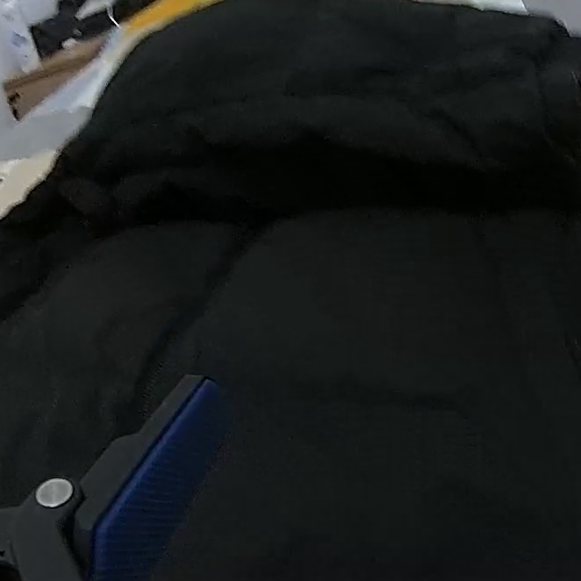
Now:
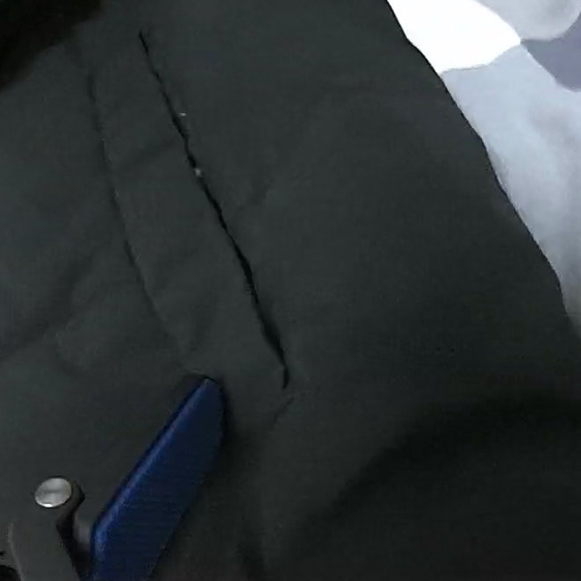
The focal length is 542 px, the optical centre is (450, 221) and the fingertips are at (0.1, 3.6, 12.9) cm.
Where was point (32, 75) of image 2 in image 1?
[424, 219]
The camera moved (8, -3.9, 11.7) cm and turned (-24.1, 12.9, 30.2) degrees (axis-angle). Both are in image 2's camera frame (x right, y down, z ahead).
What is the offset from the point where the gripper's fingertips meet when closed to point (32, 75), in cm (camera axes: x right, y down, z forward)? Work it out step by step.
In image 1: (424, 219)
Lens distortion: too large to triangulate
Depth ≈ 17.8 cm
Right of the camera ≈ -18.4 cm
Down from the camera ≈ -6.4 cm
Offset = (right, down, depth) - fingertips = (-18.4, -6.4, 17.8) - (0.1, 3.6, 12.9) = (-18.5, -10.0, 4.9) cm
If I closed now, would that point be between the fingertips? no
